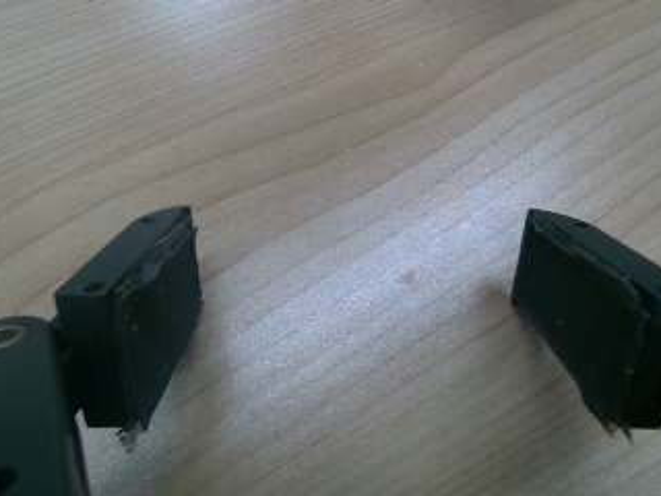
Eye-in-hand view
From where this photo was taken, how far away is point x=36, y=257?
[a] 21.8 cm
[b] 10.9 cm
[b]
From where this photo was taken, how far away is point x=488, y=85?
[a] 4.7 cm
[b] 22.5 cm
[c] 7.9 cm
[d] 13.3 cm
[d]
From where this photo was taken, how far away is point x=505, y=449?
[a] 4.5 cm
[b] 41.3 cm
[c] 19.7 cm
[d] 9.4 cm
[d]
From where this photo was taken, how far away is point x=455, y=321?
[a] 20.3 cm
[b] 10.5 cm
[b]
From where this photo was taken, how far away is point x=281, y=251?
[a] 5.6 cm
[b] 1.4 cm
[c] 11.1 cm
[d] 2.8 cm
[c]
